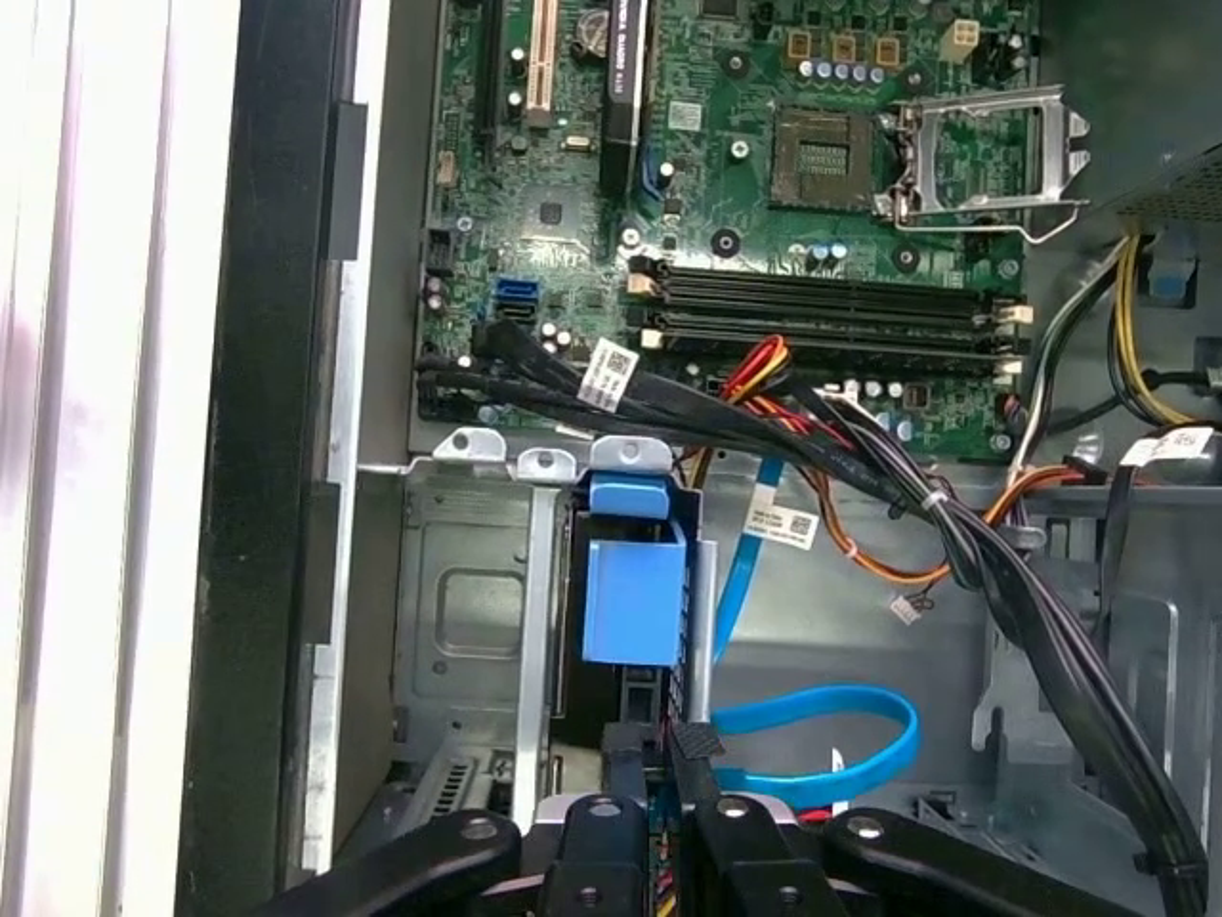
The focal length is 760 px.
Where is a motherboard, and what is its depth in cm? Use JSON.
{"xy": [680, 180], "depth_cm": 31.1}
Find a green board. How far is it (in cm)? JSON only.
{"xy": [527, 214], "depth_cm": 30.8}
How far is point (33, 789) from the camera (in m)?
0.31
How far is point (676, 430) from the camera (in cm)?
24.2
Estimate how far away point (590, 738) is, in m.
0.17
